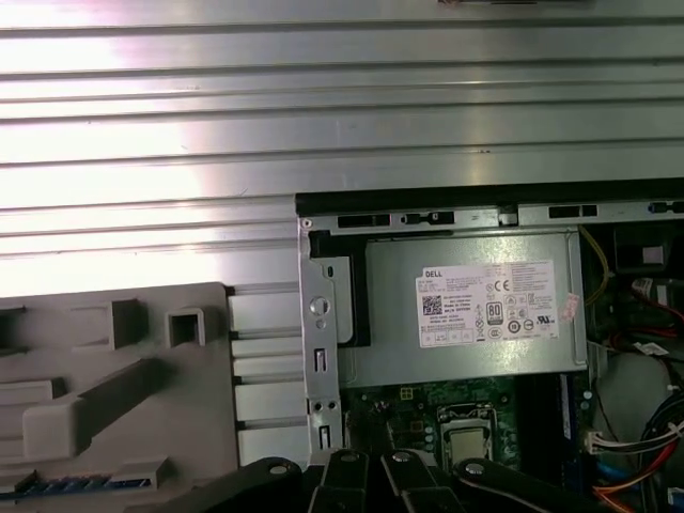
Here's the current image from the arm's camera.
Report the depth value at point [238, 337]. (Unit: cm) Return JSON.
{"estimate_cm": 37.6}
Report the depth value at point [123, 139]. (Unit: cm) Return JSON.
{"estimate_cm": 37.6}
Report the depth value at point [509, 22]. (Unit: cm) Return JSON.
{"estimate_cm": 39.9}
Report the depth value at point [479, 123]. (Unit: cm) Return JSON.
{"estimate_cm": 39.6}
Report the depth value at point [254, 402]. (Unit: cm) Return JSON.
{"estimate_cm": 37.4}
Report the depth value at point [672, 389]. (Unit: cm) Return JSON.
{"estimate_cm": 33.8}
